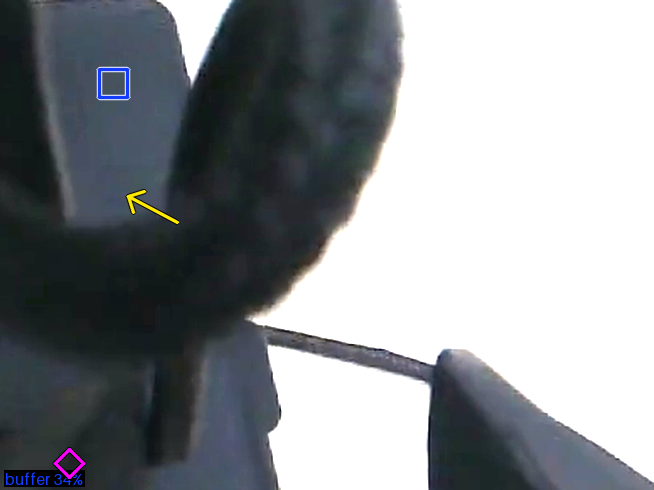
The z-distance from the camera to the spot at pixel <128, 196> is 23 centimeters.
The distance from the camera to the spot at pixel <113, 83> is 25 centimeters.
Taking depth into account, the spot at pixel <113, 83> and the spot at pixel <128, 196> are 4 centimeters apart.
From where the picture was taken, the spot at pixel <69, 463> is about 8 centimeters away.
